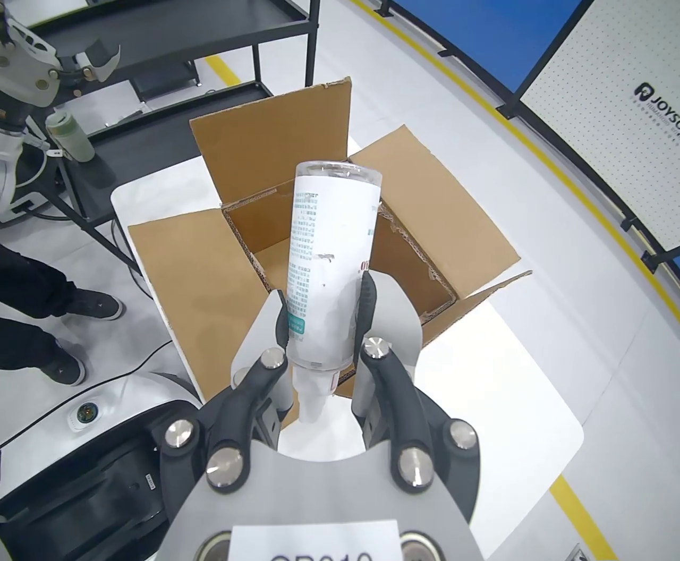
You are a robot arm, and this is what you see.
Relative to the camera, the surface at <474, 32> is deeper than the surface at <231, 22> by 1219mm.
Ranking the surface at <94, 190> and the surface at <179, 179> by depth, the farther comes out as the surface at <94, 190>.
Looking through the camera, the surface at <125, 287> is about 1061mm away.
The surface at <196, 359> is at a depth of 268mm.
